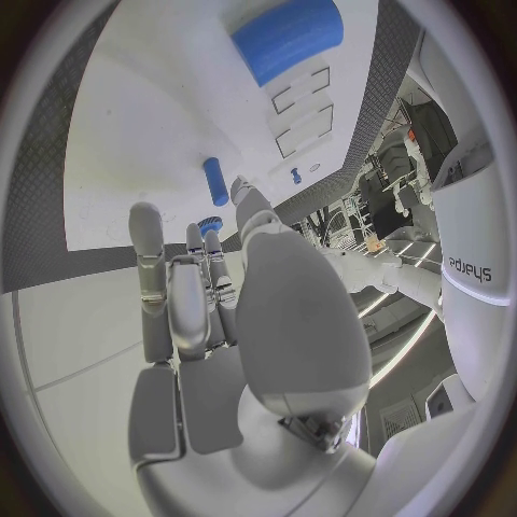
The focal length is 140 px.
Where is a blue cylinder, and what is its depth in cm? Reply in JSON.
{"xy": [212, 169], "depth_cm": 12.9}
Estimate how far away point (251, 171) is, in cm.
19.2
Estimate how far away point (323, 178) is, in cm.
32.5
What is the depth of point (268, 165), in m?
0.19
